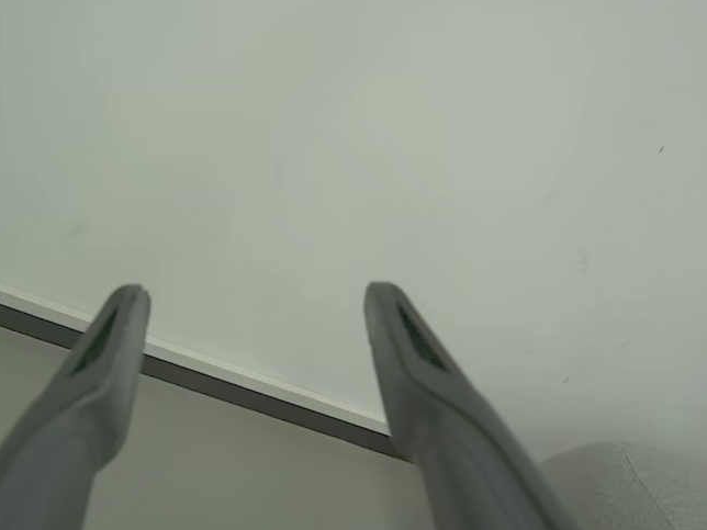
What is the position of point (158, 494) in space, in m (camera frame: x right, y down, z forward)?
(-0.238, 0.287, 0.633)

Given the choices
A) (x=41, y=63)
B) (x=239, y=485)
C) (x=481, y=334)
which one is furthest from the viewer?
(x=481, y=334)

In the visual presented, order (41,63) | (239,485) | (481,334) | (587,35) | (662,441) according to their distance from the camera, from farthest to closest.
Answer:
(662,441) → (481,334) → (239,485) → (587,35) → (41,63)

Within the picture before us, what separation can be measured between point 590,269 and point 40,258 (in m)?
0.742

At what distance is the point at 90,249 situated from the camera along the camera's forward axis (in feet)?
2.126

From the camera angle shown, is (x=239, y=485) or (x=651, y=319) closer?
(x=239, y=485)

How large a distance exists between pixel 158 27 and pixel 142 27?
18mm

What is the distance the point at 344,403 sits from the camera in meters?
0.862

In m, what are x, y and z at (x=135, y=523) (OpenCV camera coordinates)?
(-0.249, 0.303, 0.585)

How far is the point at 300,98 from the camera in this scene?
1.976ft

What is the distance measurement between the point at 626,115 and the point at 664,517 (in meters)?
0.435

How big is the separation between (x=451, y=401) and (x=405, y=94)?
0.587 m

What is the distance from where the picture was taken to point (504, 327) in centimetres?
82.9

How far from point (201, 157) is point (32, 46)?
0.720ft

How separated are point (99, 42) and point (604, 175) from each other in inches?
24.38

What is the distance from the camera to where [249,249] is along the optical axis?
2.266ft

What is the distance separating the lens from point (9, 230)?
61.4cm

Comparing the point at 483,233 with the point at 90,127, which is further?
the point at 483,233

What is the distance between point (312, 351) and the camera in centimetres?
79.8

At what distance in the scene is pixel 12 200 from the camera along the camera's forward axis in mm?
594

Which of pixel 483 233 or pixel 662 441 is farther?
pixel 662 441

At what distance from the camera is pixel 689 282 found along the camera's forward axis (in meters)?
0.839

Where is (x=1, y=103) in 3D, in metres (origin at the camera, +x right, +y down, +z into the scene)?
(-0.393, -0.184, 0.536)
